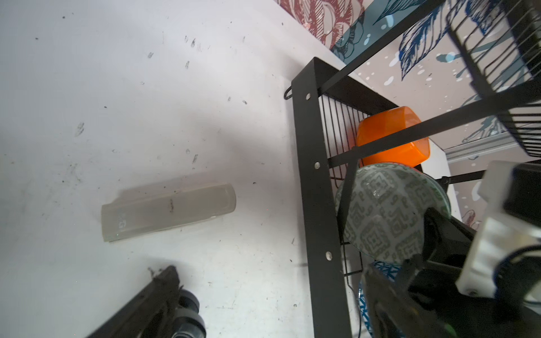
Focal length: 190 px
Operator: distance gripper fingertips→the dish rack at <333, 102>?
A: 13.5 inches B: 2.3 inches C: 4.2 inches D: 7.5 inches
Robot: A: 13.5 inches
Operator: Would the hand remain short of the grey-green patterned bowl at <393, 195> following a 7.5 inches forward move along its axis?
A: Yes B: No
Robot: B: No
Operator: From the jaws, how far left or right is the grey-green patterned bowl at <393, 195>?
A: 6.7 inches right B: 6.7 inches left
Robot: A: 6.7 inches right
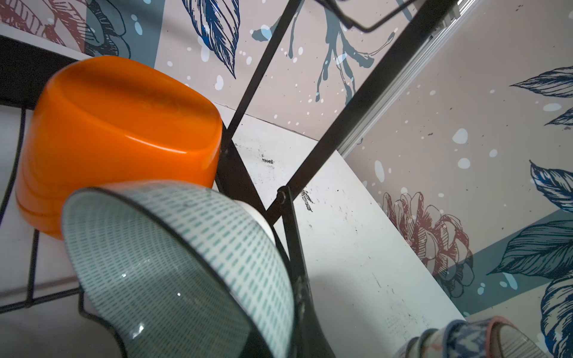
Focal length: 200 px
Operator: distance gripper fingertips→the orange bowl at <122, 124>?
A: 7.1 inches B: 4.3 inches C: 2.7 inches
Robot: B: 4.3 inches
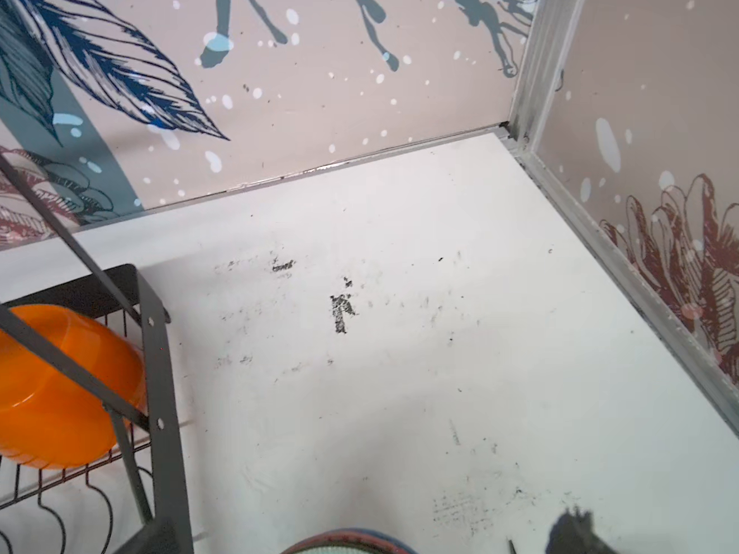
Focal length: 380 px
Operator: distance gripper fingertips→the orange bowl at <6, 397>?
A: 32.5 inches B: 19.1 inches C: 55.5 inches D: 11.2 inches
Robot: D: 11.2 inches
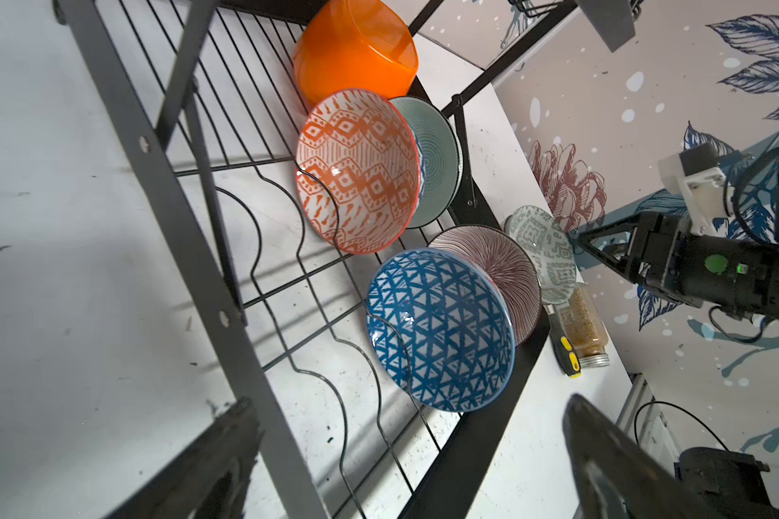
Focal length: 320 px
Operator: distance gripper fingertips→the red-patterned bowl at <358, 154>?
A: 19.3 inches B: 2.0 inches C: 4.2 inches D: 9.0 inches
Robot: D: 9.0 inches
